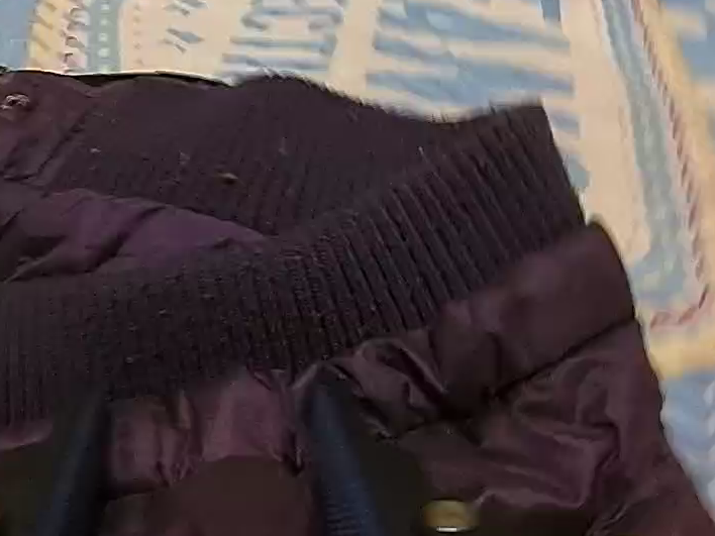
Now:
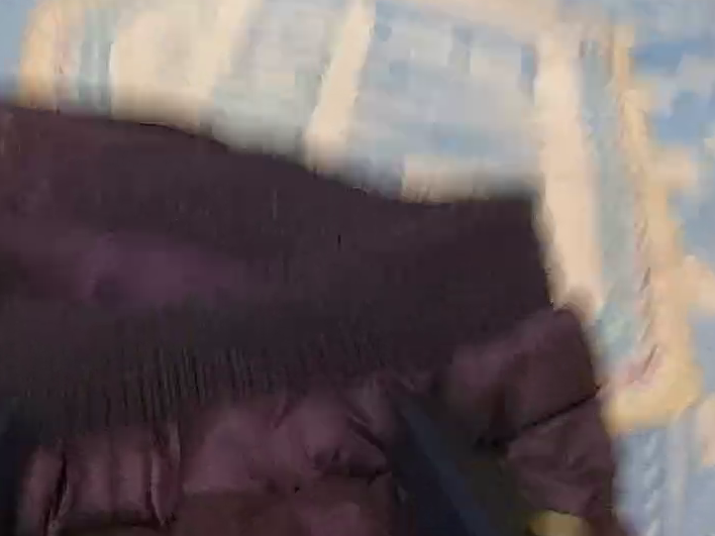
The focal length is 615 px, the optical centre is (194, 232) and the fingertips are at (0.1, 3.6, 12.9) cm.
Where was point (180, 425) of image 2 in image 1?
[191, 391]
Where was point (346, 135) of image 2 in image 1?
[364, 84]
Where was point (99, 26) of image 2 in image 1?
[106, 10]
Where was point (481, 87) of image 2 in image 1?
[503, 28]
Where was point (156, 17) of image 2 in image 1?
out of view
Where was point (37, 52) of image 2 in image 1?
[45, 40]
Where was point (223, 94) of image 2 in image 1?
[236, 58]
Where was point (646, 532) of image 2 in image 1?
[711, 484]
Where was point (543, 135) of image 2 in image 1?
[571, 72]
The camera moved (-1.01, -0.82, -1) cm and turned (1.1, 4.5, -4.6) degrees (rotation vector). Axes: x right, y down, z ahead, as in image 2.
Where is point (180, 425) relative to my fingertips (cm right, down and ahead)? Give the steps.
Same point in image 1: (191, 391)
Lens distortion: small
Without the rotation = (191, 391) rotated by (-1.1, -4.5, 4.6) degrees = (129, 402)
Parallax in x = 129 − 180 = -51 px
Pixels from centre = 129 − 194 = -65 px
Depth = (focal length × move right − pixels from centre × move ahead) ÷ parallax = (615 × (-1.01) − (-65) × (-1)) ÷ (-51) = (-621.15 − 65) ÷ (-51) = -686.15 ÷ (-51) = 13.5 cm
Right of the camera ≈ -0.3 cm
Down from the camera ≈ 4.4 cm
Offset = (right, down, depth) − fingertips = (-0.3, 4.4, 13.5) − (0.1, 3.6, 12.9) = (-0.4, 0.8, 0.6) cm
Is that point where the fingertips would close? yes
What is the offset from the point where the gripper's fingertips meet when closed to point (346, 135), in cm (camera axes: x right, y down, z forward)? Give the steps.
Same point in image 1: (364, 84)
Lens distortion: too large to triangulate
Estimated depth ≈ 26.3 cm
Right of the camera ≈ 6.7 cm
Down from the camera ≈ -4.3 cm
Offset = (right, down, depth) − fingertips = (6.7, -4.3, 26.3) − (0.1, 3.6, 12.9) = (6.6, -7.9, 13.4) cm
Is that point where the fingertips would close? no
